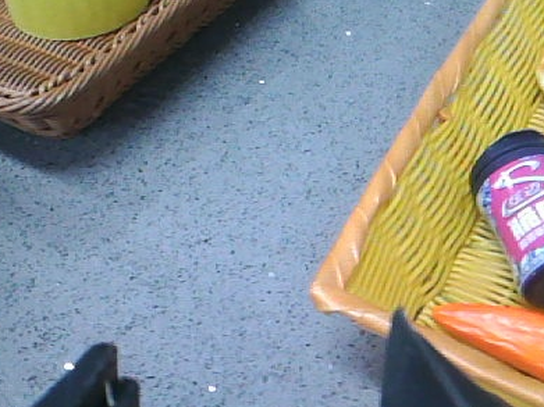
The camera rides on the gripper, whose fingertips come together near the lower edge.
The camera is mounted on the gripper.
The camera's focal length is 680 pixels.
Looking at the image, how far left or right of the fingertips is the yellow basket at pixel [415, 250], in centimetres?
right by 8.0
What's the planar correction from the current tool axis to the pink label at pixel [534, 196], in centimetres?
right by 13.4, then down by 4.2
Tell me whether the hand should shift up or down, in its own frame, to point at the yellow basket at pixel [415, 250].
down
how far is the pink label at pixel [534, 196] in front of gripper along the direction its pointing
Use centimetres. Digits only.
20.9
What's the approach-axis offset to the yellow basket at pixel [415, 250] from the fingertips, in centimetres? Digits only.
20.6
